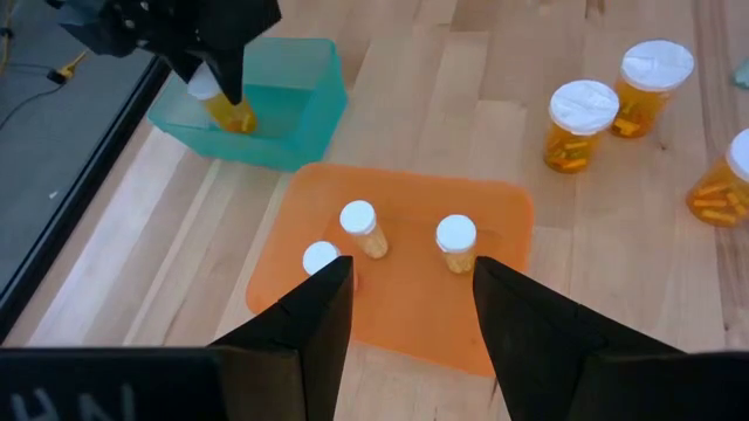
### Answer left or right: which side of the round white cap near 457,228 is the hand on in the photo?
left

### Along the gripper's pointing axis, does a displacement of 2.3 in leave the fingertips short of the plane level with the round white cap near 457,228? Return a boolean.
true

### Direction check: does moving the round white cap near 457,228 to the teal bin near 293,80 mean going left or right in the image?
left

### Vertical direction only, in the image: which way is the round white cap near 457,228 from the teal bin near 293,80, up or down?
down

### I need the bottle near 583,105 at the teal bin near 293,80. Do I move it left or right in the picture?
left

### Hey, can you tell me whether the teal bin near 293,80 is closer to the camera or farther from it than the round white cap near 457,228?
farther

### To bring the round white cap near 457,228 over to the bottle, does the robot need to move it down or up in the image?
up

